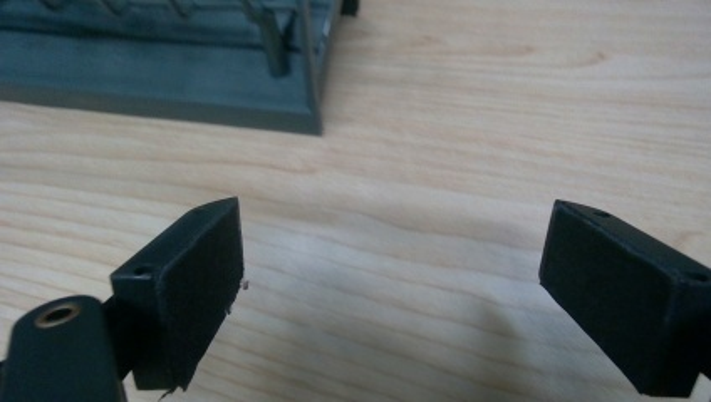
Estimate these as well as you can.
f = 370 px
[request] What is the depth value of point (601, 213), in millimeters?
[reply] 80 millimeters
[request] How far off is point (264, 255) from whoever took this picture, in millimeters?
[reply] 127 millimeters
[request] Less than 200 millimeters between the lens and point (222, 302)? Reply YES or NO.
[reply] YES
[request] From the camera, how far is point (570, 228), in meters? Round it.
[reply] 0.08 meters
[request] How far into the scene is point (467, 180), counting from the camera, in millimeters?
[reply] 141 millimeters
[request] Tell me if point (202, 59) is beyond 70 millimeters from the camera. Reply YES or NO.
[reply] YES
